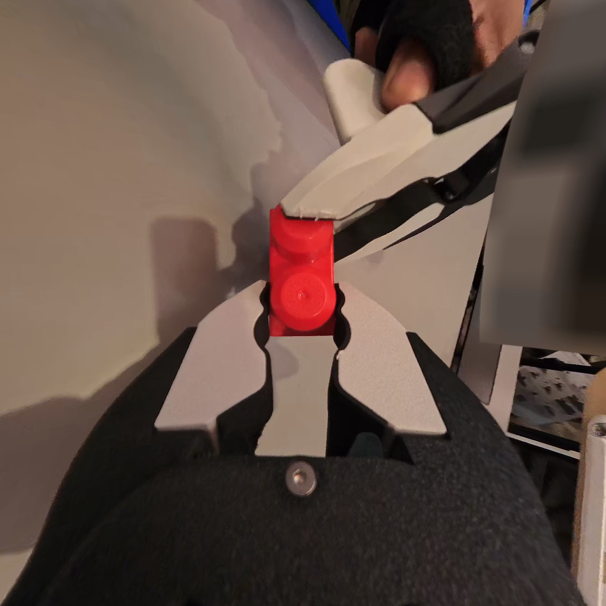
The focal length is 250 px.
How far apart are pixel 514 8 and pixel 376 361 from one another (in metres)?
0.155

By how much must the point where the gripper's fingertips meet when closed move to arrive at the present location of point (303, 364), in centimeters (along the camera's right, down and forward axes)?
(0.1, 7.3, 11.9)

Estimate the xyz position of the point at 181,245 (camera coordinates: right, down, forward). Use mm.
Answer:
(-104, -50, 218)

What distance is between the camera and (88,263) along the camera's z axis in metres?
0.188

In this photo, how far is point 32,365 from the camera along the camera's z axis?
0.170 metres

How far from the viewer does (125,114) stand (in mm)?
205

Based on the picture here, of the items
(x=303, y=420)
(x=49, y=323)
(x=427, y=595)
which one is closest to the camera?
(x=427, y=595)

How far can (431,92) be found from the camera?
0.309 feet

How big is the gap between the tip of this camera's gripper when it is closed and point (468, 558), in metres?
0.118

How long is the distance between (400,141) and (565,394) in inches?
67.54

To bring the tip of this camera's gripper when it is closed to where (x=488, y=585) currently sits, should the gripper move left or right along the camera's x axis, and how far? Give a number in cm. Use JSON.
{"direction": "right", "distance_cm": 2.8}

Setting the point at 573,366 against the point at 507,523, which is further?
the point at 573,366

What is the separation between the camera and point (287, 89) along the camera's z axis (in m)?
0.277

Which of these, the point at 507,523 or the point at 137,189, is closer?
the point at 507,523

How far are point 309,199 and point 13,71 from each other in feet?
0.823

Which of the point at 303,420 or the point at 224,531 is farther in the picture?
the point at 303,420

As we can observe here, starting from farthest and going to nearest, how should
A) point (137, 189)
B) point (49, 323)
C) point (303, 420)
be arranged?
point (303, 420) > point (137, 189) > point (49, 323)

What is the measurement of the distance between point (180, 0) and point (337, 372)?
1.169ft

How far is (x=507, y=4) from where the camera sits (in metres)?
0.103

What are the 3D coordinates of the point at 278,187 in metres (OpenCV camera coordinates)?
(-0.026, -0.120, 0.264)

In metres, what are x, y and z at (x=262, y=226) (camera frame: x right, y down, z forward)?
(-0.040, -0.076, 0.253)

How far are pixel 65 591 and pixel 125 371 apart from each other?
0.187 m

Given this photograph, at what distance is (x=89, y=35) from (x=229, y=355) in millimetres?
290

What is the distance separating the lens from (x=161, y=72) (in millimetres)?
220

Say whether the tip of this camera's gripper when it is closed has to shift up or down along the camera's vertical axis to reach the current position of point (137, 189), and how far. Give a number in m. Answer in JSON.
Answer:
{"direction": "up", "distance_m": 0.083}

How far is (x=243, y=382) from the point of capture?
73 mm

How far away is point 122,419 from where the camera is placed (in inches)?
2.47
